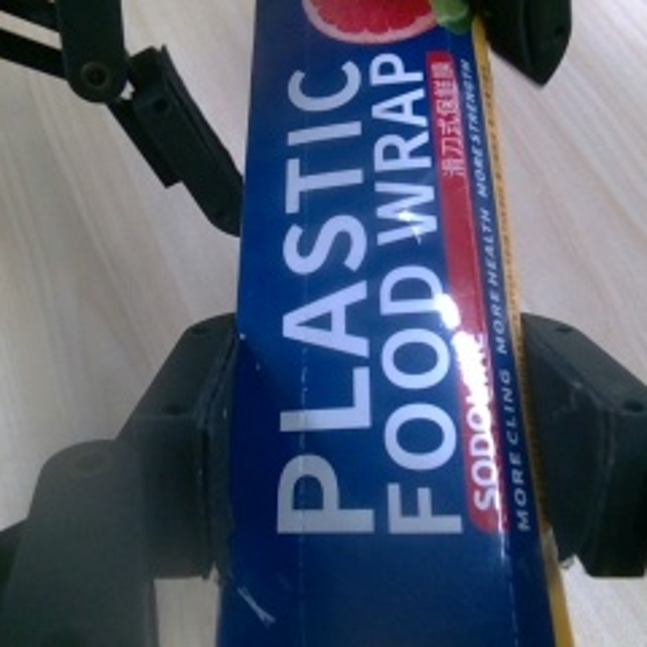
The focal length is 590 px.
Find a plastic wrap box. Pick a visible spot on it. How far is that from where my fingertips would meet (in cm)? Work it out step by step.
Where the fingertips would meet: at (368, 357), depth: about 11.2 cm
Plastic wrap box: at (378, 335), depth: about 7.8 cm
Ahead = object depth - fingertip depth = 7.8 - 11.2 = -3.4 cm
Right of the fingertips: about -0.1 cm
Down from the fingertips: about -0.5 cm
Straight-line distance = sqrt(ahead^2 + right^2 + down^2) = sqrt((-3.4)^2 + (-0.1)^2 + (-0.5)^2) = 3.4 cm
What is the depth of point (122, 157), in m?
0.26
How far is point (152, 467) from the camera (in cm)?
6.5
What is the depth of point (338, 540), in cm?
6.9
